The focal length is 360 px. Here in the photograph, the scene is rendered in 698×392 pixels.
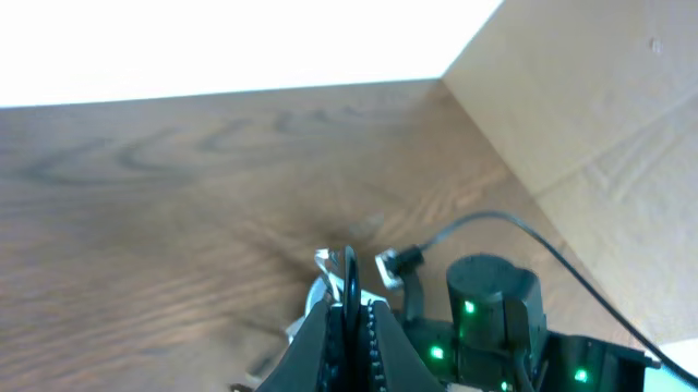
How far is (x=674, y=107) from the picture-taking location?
646 millimetres

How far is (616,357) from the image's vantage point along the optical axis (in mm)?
269

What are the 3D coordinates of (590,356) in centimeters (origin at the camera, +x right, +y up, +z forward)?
(18.7, -12.6, 27.4)

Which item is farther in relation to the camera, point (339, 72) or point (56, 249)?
point (339, 72)

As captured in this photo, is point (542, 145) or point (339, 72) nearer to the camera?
point (339, 72)

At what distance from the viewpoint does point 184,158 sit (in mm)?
496

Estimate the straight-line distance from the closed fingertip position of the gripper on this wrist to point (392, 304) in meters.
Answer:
0.454

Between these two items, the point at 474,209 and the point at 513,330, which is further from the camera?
the point at 474,209

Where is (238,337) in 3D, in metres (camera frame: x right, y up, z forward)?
(-0.132, -0.163, 0.410)

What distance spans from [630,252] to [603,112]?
306 millimetres

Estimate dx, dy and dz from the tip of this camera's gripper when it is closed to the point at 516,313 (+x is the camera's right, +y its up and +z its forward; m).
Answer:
(0.124, -0.053, 0.167)

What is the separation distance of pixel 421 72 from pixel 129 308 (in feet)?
2.631

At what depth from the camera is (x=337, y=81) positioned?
74.3 cm

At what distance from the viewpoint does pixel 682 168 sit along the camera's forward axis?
2.166 ft

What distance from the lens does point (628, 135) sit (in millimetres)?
705

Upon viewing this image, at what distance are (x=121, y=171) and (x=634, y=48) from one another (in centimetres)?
89.1

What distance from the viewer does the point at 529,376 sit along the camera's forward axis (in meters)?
0.275

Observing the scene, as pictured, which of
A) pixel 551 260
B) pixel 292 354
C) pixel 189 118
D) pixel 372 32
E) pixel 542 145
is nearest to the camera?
pixel 292 354

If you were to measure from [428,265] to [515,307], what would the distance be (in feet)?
1.121

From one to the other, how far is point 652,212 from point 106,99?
0.991 metres

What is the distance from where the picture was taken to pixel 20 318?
332 millimetres

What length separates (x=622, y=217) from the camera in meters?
0.749

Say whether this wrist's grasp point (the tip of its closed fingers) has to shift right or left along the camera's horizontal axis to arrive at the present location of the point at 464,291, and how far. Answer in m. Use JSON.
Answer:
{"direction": "right", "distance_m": 0.089}

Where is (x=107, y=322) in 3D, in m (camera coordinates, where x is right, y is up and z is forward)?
(-0.251, -0.130, 0.360)

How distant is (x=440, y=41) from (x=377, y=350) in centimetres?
87.2

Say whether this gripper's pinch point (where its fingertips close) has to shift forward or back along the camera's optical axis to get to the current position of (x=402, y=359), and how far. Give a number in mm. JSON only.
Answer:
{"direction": "back", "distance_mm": 30}

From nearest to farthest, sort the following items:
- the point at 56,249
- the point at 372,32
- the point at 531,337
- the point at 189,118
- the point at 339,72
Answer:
the point at 531,337 < the point at 56,249 < the point at 189,118 < the point at 372,32 < the point at 339,72
